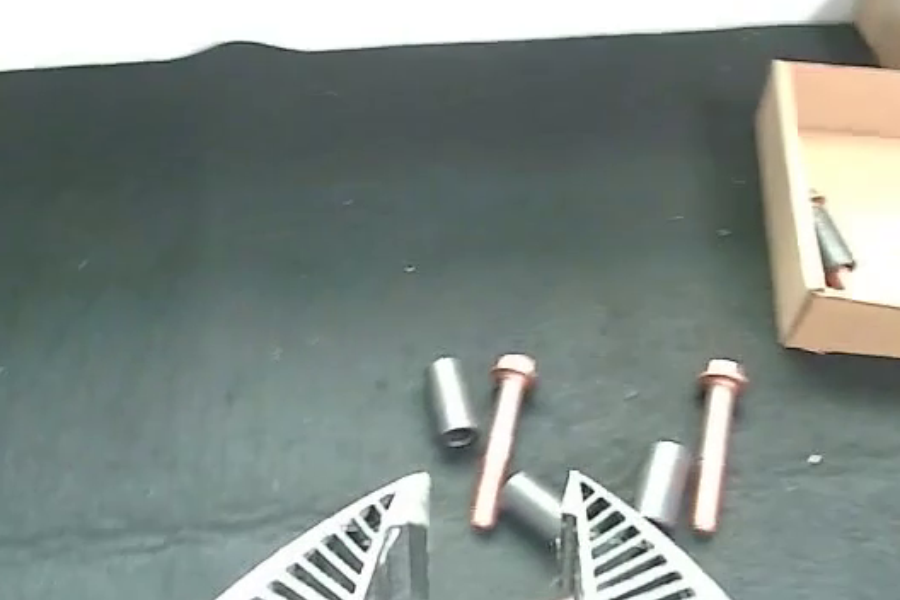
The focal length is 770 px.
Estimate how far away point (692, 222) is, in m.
0.374
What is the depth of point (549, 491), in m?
0.285
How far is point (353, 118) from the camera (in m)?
0.401
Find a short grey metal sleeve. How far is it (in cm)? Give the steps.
Location: (447, 391)
Endpoints: (436, 360), (461, 445)
Size in pixels = sqrt((461 - 436)**2 + (445 - 360)**2) = 89 px
Actual size ~ 3.5 cm
Distance from the camera = focal length * actual size / size in pixels = 770 * 3.5 / 89 = 30.3 cm
